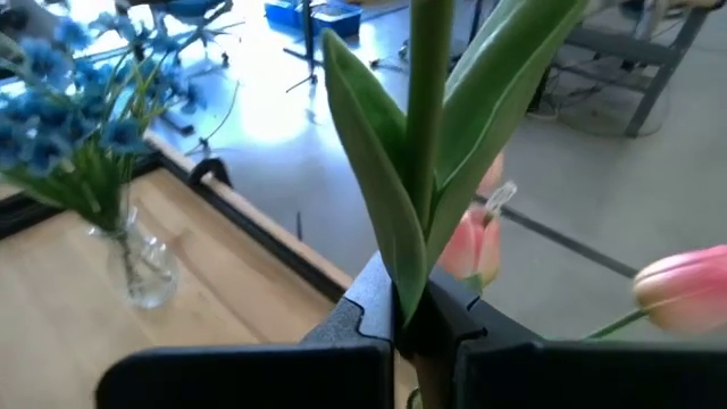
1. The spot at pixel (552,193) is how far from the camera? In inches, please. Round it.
81 inches
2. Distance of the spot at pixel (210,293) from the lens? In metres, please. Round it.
0.50 metres
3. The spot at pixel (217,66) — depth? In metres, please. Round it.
3.18 metres
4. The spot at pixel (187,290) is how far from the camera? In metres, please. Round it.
0.50 metres
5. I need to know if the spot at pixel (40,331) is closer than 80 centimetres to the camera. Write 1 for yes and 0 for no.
1
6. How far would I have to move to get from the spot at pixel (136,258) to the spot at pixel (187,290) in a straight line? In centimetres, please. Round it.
8 centimetres
